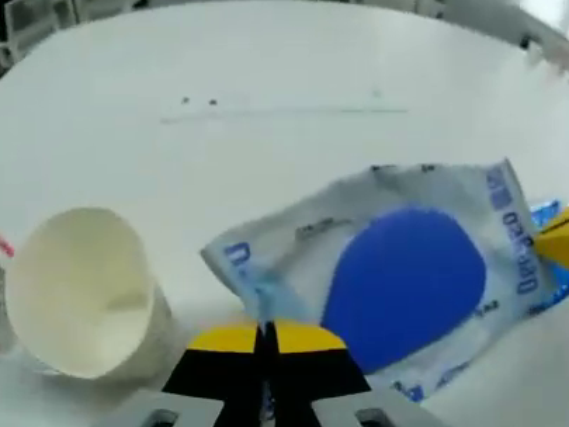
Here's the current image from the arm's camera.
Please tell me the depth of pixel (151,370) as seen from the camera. about 120mm
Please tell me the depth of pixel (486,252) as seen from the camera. about 160mm
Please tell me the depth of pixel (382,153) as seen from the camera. about 271mm
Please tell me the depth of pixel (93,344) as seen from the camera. about 139mm
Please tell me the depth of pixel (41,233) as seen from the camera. about 98mm
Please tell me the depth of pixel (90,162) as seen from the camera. about 238mm
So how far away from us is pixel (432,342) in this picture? about 145mm
